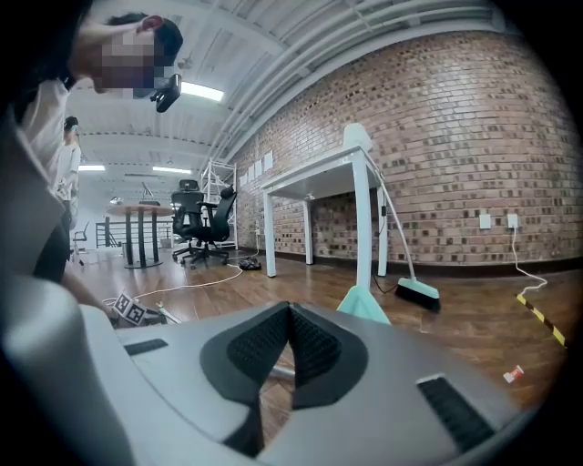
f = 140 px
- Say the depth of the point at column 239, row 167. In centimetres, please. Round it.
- 278 centimetres
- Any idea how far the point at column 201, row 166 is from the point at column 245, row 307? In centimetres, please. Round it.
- 477 centimetres
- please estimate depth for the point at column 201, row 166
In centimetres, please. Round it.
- 374 centimetres
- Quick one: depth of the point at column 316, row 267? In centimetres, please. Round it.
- 132 centimetres
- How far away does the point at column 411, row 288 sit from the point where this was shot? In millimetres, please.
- 509 millimetres
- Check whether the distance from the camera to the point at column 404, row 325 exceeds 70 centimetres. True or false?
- False
